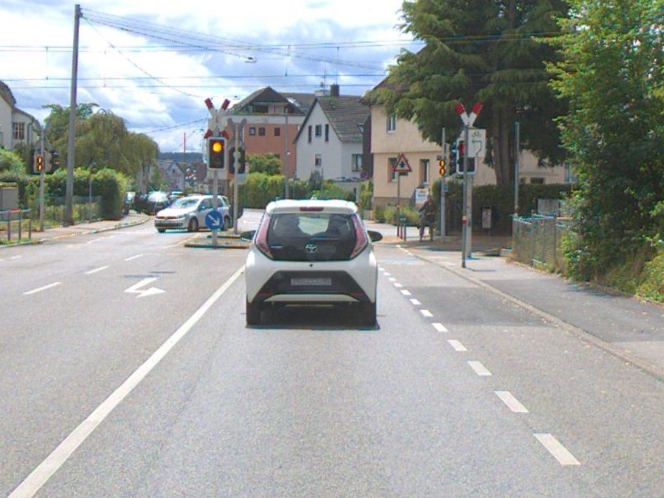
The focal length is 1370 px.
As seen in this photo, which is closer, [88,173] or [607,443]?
[607,443]

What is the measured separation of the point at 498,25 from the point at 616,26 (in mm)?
28760

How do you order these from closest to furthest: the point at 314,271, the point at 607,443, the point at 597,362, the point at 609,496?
the point at 609,496
the point at 607,443
the point at 597,362
the point at 314,271

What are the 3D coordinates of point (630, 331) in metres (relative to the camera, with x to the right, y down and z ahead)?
(3.42, 0.90, 15.77)

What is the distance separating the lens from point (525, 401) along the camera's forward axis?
34.6 ft

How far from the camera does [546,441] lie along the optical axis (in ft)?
29.0

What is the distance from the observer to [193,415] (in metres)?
9.62

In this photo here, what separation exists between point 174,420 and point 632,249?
16728 millimetres

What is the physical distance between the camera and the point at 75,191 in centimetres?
7913

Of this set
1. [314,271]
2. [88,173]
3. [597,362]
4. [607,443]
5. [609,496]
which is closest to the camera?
[609,496]

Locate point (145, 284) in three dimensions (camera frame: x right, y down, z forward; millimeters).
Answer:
(-3223, 590, 23785)

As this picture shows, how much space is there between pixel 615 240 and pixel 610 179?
1233mm

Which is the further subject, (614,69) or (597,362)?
(614,69)

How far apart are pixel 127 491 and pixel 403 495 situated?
1.45 m

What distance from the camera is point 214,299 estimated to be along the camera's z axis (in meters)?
20.8

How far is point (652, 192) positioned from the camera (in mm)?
23532

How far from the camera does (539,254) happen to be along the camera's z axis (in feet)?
99.9

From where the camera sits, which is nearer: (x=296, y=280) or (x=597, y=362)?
(x=597, y=362)

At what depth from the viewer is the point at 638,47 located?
25.2 m

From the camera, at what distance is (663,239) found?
2240 cm

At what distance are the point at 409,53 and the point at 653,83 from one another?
29167mm

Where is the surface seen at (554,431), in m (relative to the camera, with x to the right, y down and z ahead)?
(1.49, 1.16, 9.24)

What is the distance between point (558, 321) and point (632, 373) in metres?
5.05
